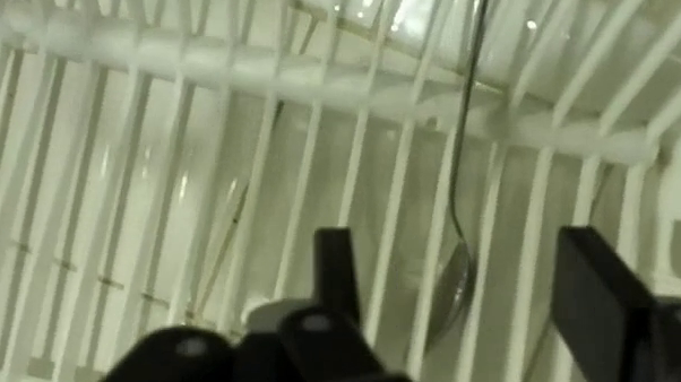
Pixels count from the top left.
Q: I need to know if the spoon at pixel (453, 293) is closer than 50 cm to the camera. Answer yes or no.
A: yes
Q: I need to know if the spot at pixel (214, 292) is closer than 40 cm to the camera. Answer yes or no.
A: yes
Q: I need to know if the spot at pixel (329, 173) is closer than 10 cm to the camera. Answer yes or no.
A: no
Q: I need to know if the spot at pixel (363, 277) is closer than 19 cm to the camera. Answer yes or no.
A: no
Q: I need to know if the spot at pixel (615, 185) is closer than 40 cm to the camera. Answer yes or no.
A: yes
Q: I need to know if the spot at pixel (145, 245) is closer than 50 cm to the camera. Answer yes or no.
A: yes
